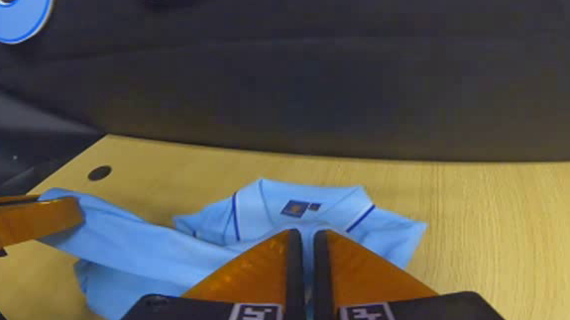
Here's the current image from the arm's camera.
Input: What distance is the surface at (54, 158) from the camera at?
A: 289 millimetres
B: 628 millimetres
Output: B
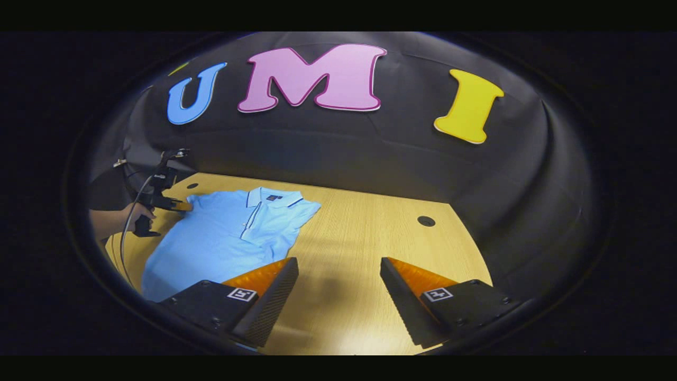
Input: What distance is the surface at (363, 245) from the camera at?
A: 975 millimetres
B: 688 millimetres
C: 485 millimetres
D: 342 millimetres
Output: D
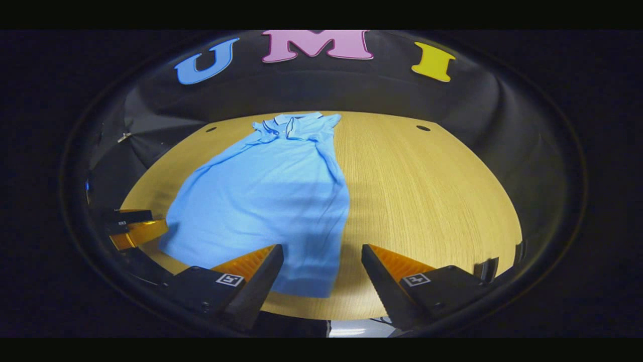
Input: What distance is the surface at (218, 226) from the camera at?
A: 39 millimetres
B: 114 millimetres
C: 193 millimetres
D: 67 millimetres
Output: C
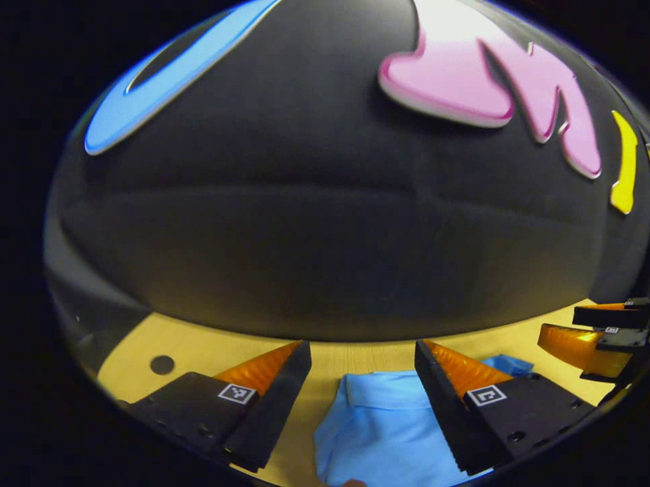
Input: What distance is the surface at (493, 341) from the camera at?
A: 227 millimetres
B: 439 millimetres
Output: A
